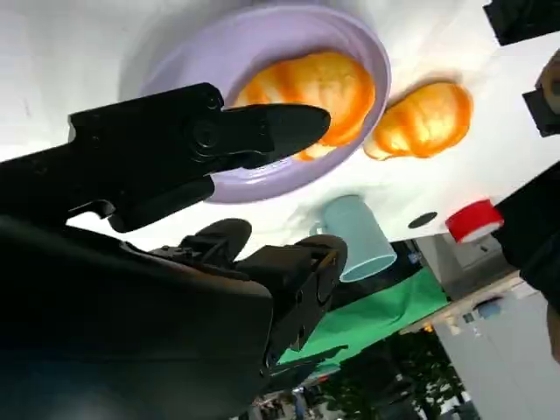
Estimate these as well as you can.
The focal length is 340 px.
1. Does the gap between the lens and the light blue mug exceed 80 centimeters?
no
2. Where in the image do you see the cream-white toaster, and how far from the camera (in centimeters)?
not in frame
